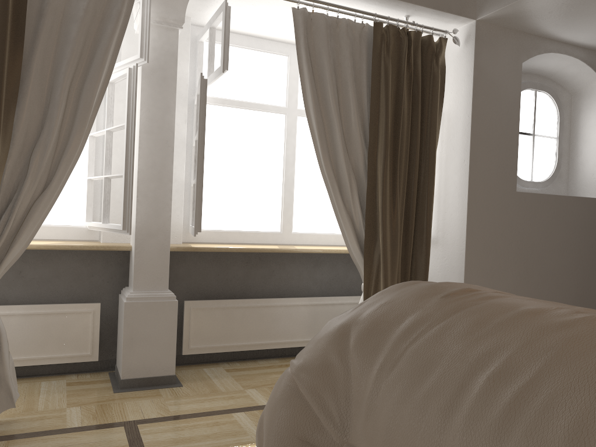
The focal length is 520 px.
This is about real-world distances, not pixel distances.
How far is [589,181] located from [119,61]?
3.37 meters

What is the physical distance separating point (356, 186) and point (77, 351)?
1.94 m

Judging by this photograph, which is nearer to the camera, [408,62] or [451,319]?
[451,319]

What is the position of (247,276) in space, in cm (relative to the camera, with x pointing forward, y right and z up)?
(362, -35, -37)

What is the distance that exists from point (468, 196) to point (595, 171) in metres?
1.24

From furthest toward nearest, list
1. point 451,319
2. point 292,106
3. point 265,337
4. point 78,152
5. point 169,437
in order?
point 292,106
point 265,337
point 78,152
point 169,437
point 451,319

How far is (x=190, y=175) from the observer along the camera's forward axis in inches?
140

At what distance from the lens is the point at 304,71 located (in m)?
2.97

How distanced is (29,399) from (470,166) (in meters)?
2.86

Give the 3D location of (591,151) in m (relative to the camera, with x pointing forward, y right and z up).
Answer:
(3.82, 2.17, 0.53)

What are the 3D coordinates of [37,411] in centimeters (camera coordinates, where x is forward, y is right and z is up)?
(254, -128, -93)

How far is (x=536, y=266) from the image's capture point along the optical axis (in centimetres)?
353

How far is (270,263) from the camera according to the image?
12.1ft

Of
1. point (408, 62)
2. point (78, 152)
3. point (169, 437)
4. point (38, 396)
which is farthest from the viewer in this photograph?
point (408, 62)

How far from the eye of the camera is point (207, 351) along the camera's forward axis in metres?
3.40

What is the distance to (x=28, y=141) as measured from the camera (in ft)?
7.97

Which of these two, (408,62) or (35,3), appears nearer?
(35,3)

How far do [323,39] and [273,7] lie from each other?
447 millimetres

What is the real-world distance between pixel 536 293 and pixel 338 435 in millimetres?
3170

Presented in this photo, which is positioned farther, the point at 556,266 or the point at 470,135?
the point at 556,266

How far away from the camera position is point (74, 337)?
121 inches

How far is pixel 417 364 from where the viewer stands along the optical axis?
0.71m

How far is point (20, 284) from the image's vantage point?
3040mm
